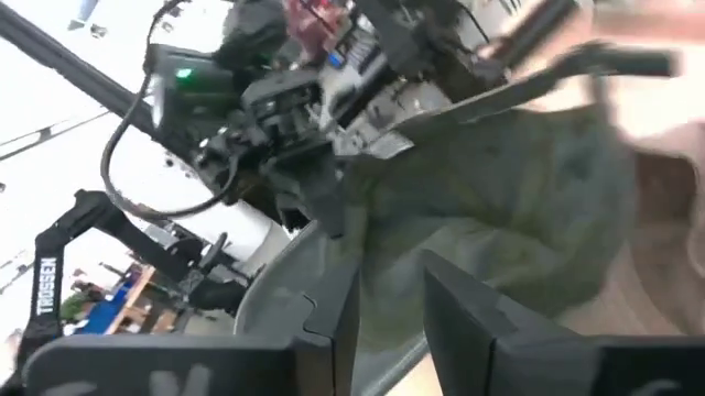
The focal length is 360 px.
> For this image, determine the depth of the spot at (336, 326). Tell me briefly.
About 6.2 centimeters.
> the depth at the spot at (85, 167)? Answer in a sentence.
I'd estimate 342.9 centimeters.
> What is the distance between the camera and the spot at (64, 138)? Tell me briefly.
Roughly 335.6 centimeters from the viewpoint.
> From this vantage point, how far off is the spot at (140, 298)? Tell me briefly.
347.1 centimeters from the camera.
